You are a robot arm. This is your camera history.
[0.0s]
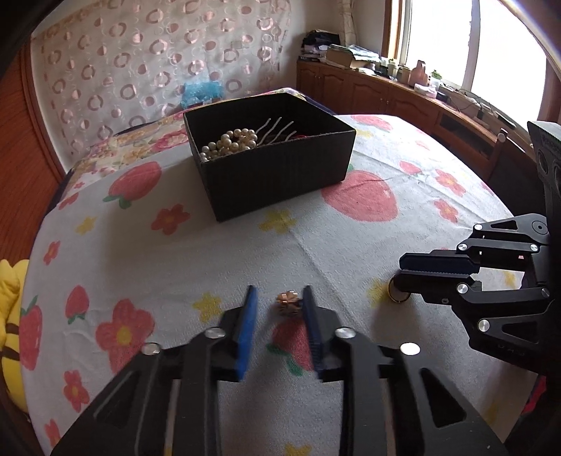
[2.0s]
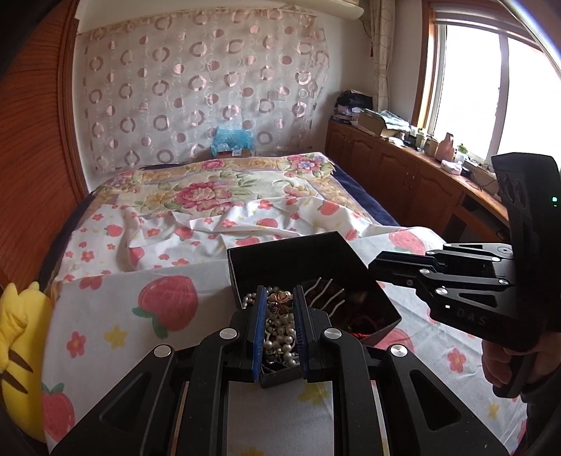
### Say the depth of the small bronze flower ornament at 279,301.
19.1 cm

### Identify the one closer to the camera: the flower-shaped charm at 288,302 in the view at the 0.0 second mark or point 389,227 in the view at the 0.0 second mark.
the flower-shaped charm at 288,302 in the view at the 0.0 second mark

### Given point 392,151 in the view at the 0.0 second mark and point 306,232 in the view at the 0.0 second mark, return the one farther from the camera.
point 392,151 in the view at the 0.0 second mark

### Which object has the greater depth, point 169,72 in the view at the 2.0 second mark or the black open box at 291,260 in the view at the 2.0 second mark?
point 169,72 in the view at the 2.0 second mark

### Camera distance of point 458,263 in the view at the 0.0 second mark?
10.4 cm

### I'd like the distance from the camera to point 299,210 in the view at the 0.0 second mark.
17.6 cm

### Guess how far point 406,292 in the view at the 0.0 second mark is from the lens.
12.3 cm

